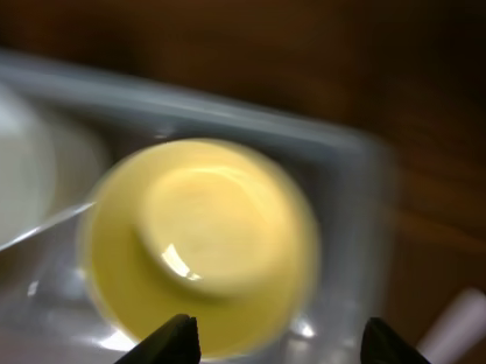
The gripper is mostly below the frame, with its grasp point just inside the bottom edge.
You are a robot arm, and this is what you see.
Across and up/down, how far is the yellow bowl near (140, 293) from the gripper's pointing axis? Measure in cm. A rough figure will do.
9 centimetres left / 8 centimetres down
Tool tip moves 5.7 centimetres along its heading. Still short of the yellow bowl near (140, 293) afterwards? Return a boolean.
true
